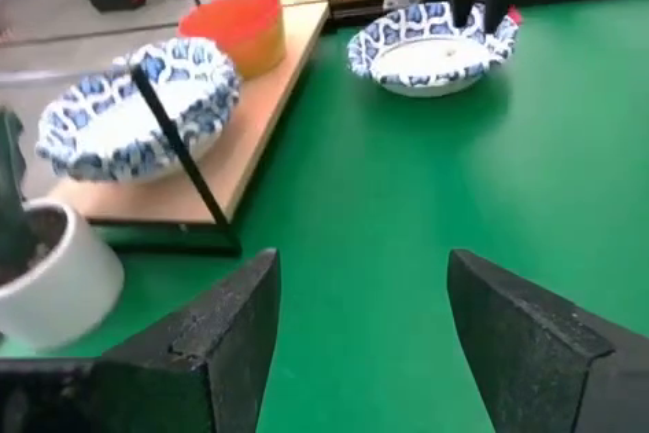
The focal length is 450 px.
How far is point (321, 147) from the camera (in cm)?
45.6
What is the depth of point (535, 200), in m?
0.352
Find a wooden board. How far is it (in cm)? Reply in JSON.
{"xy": [163, 200], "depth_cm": 37.1}
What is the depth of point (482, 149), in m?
0.406
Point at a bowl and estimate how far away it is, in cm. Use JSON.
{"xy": [93, 116], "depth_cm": 42.4}
